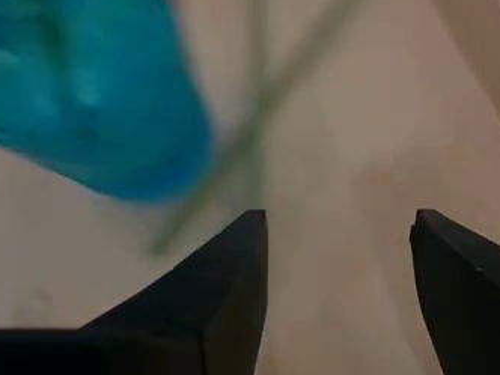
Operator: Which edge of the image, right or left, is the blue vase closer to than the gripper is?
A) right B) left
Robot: B
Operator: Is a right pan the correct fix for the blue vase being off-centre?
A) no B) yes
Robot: A
